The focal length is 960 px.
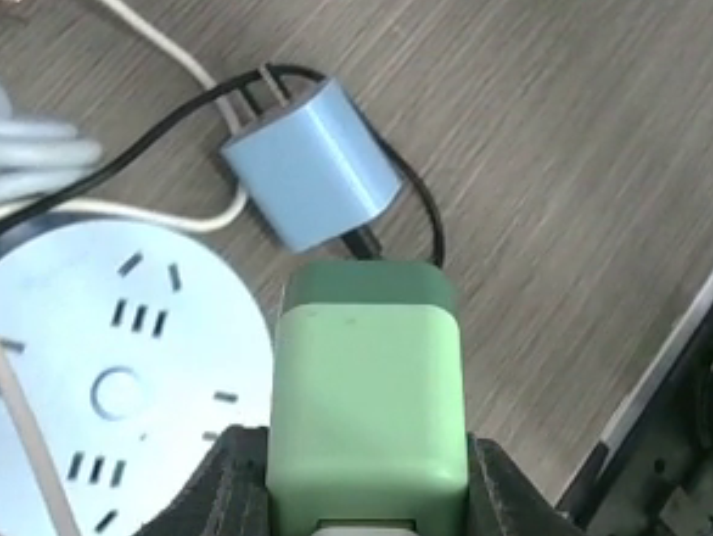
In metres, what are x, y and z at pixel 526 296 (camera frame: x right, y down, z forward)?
(0.069, 0.012, 0.382)

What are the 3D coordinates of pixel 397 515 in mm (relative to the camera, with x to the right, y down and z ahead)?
(5, 31, 119)

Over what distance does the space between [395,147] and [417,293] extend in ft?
0.748

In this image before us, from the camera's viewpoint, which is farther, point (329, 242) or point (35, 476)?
point (329, 242)

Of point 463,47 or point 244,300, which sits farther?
point 463,47

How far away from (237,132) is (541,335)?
0.488 feet

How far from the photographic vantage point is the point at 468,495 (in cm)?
11.5

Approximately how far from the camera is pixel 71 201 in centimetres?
27.0

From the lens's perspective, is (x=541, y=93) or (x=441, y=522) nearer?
(x=441, y=522)

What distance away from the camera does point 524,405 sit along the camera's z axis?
1.240 feet

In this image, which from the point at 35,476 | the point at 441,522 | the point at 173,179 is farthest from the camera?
the point at 173,179

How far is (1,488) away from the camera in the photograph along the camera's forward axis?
0.852 ft

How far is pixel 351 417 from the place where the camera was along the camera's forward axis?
12.2 centimetres

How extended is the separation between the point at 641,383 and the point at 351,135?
18.5 cm

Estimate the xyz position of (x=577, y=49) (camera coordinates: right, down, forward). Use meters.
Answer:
(0.093, -0.090, 0.402)

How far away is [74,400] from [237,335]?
0.052m

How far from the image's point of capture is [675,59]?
427 millimetres

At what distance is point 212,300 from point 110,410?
44 mm

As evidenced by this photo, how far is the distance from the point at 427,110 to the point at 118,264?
145 millimetres

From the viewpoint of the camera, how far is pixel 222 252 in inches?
12.89

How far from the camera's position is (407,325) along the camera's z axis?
13.3 cm

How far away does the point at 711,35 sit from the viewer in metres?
0.438

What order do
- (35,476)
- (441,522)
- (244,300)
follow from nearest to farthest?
1. (441,522)
2. (35,476)
3. (244,300)
